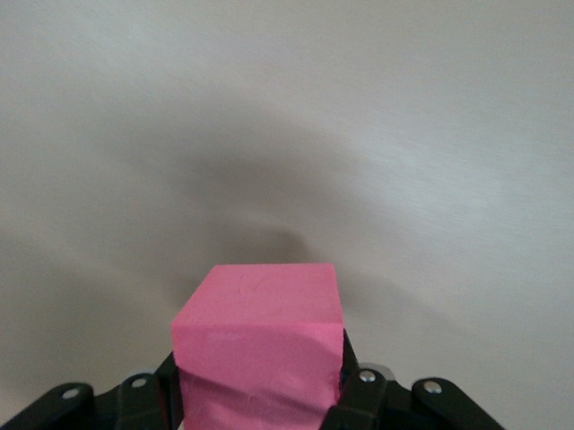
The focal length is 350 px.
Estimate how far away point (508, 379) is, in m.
0.219
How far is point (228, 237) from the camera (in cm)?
23.3
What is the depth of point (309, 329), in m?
0.115
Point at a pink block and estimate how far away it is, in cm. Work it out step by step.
Position in the image: (257, 331)
Opposite edges: (173, 346), (342, 346)
Span in the image = 342 - 173 = 169 px
True span ≈ 5.7 cm
Depth = focal length * true span / span in the image = 350 * 5.7 / 169 = 11.8 cm
